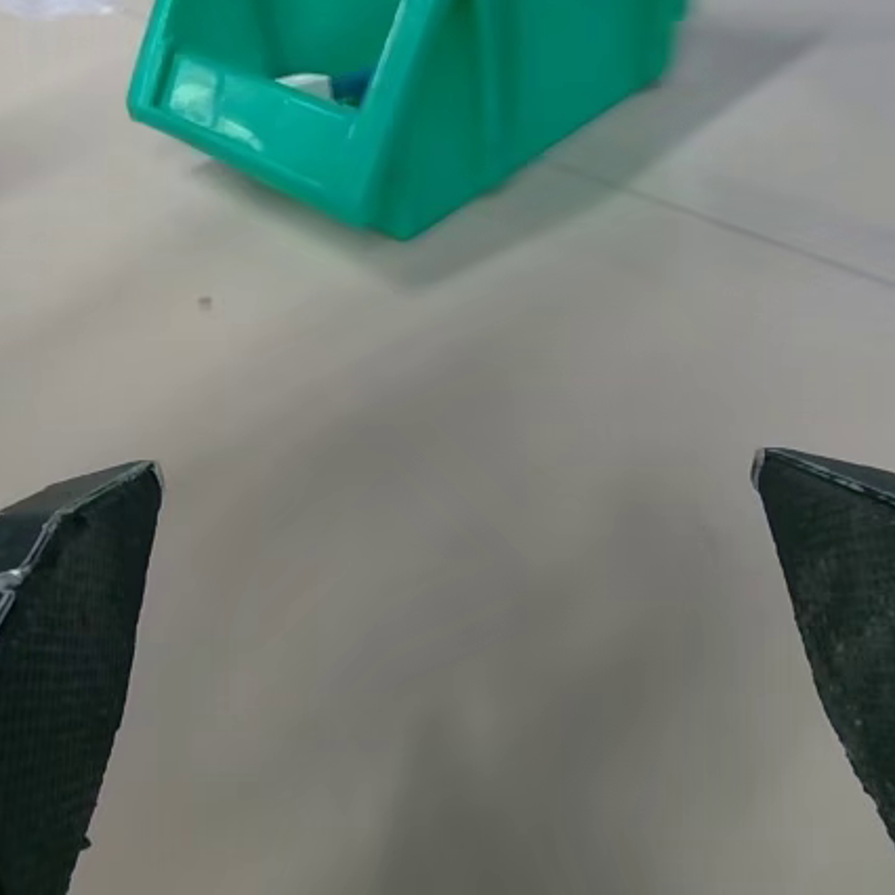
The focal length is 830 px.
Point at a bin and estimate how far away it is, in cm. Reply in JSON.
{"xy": [417, 55], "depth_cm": 19.9}
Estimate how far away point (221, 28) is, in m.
0.270
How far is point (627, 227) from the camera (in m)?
0.229
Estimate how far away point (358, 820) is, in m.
0.118
